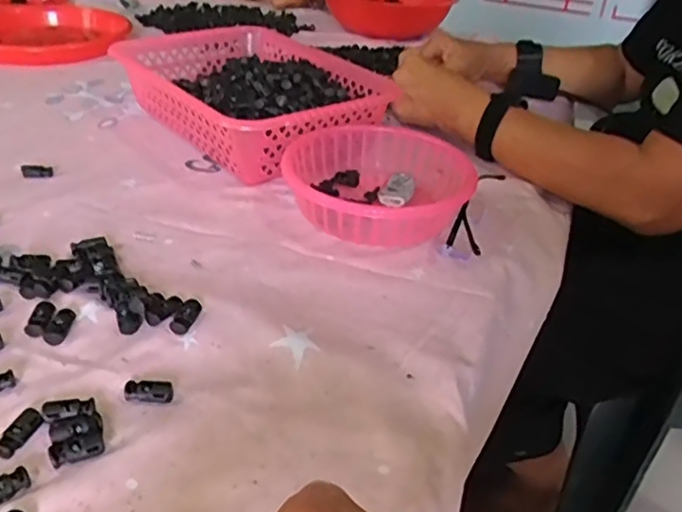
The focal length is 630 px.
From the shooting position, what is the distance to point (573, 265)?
612 millimetres

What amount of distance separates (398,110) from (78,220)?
1.229 feet

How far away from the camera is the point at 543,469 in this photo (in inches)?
29.53

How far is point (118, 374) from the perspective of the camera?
1.272ft

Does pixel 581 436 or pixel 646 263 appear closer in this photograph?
pixel 646 263

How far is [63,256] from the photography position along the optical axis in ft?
1.585

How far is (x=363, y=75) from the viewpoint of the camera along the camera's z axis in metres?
0.683

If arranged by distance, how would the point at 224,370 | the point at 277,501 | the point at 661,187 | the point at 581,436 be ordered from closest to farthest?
the point at 277,501, the point at 224,370, the point at 661,187, the point at 581,436

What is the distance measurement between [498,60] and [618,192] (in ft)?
1.036

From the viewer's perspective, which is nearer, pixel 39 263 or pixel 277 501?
pixel 277 501

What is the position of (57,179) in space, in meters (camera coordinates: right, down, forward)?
(-0.269, -0.073, 0.597)

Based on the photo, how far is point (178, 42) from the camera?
2.483 ft

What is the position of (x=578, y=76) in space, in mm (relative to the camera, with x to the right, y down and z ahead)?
(351, -266, 933)

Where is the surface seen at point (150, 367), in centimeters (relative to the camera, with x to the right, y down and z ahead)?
(-11.9, 7.0, 39.5)

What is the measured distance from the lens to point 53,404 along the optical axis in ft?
1.167

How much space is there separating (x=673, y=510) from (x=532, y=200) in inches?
20.76

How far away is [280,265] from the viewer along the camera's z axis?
497mm

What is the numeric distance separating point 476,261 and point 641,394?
0.244 meters

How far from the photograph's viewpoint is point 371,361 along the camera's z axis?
1.368ft

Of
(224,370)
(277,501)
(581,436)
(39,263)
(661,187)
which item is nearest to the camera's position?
(277,501)

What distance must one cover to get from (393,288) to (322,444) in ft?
0.525

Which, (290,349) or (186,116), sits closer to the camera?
(290,349)

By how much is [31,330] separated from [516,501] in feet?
2.004
